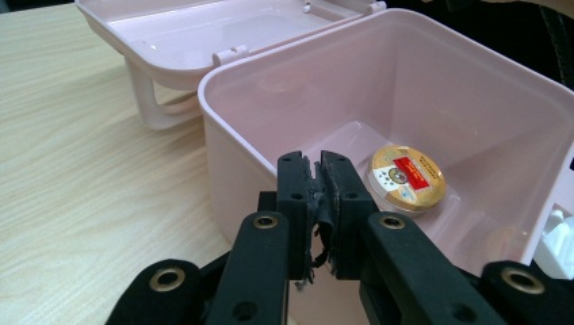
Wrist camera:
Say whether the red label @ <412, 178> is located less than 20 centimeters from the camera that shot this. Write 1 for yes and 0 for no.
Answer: 0
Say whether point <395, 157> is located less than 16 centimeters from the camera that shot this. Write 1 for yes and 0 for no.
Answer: 0
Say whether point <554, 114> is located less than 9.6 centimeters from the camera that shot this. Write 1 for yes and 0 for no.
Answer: 0
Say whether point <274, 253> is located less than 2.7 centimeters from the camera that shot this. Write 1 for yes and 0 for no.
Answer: 0
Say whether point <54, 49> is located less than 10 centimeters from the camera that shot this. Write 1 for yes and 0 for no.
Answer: 0
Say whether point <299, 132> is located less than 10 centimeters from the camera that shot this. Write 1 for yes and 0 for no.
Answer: 0
